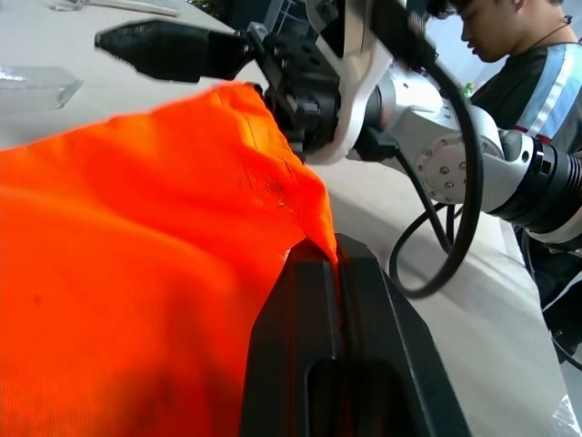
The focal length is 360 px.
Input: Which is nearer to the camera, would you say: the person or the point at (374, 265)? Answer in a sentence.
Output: The point at (374, 265) is closer.
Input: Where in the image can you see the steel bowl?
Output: I don't see a steel bowl.
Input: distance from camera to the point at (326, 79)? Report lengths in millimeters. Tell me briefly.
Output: Somewhere near 159mm.
